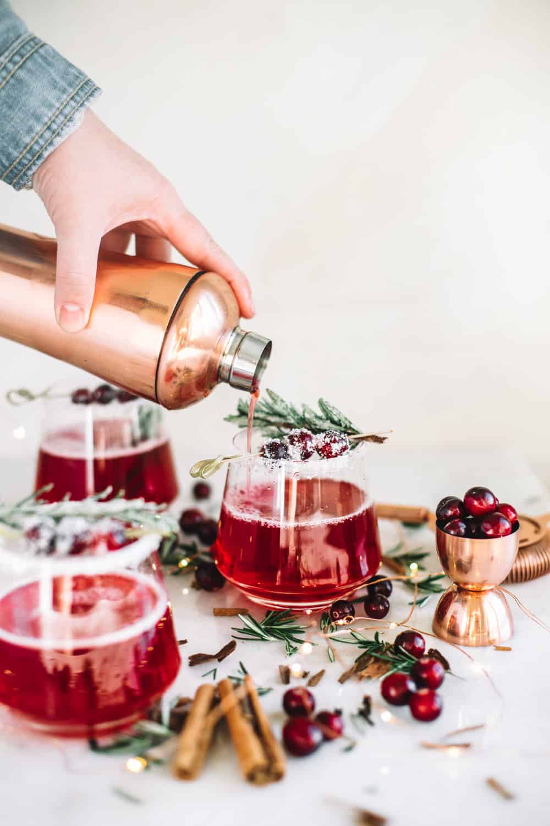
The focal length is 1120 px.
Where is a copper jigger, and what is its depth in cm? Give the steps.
Location: (475, 589)
Opposite edges: (471, 644), (479, 539)
Span in pixels = √((479 - 471)² + (644 - 539)²) = 105 px
Real span ≈ 6.0 cm
Distance = focal length · real span / span in pixels = 1120 · 6.0 / 105 = 64.0 cm
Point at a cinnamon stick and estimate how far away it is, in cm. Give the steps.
Location: (251, 739)
Opposite edges: (229, 680), (270, 782)
Span in pixels = √((270 - 229)² + (782 - 680)²) = 110 px
Real span ≈ 5.3 cm
Distance = focal length · real span / span in pixels = 1120 · 5.3 / 110 = 54.0 cm
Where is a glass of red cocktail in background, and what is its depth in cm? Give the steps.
Location: (297, 528)
Opposite edges: (222, 514), (378, 543)
Span in pixels = √((378 - 222)² + (543 - 514)²) = 159 px
Real span ≈ 9.2 cm
Distance = focal length · real span / span in pixels = 1120 · 9.2 / 159 = 64.8 cm
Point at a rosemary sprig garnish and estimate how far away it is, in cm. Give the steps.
Location: (291, 416)
Opposite edges: (227, 416), (383, 439)
Span in pixels = √((383 - 227)² + (439 - 416)²) = 158 px
Real span ≈ 10.1 cm
Distance = focal length · real span / span in pixels = 1120 · 10.1 / 158 = 71.6 cm
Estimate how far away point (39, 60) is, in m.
0.668
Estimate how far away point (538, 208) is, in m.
0.934
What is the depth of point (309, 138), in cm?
93.4
